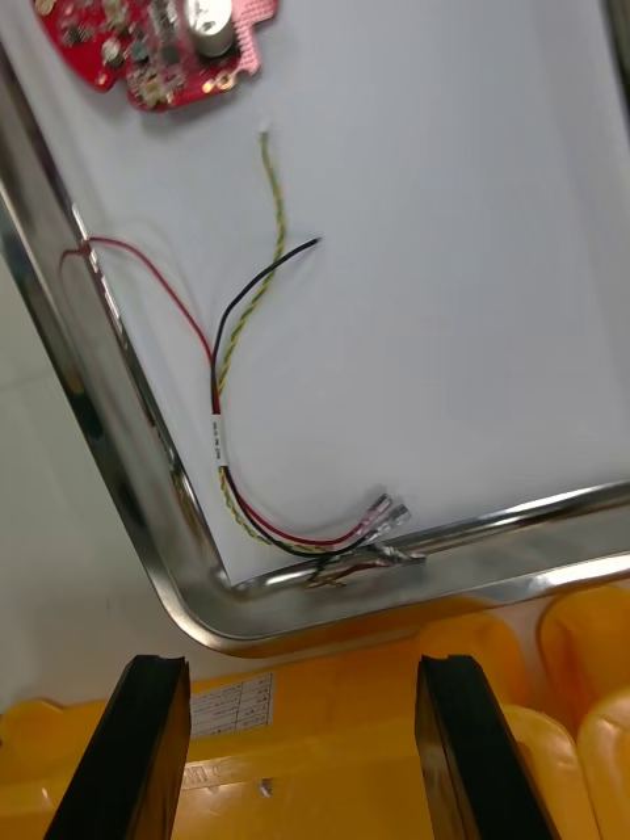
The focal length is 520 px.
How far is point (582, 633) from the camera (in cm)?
22.3
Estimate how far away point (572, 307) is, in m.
0.204
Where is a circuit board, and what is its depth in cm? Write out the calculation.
Position in the image: (158, 54)
Edge pixels: (62, 55), (257, 55)
Size in the image = 257 - 62 = 195 px
Actual size ≈ 7.2 cm
Distance = focal length * actual size / size in the image = 520 * 7.2 / 195 = 19.2 cm
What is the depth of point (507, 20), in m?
0.181
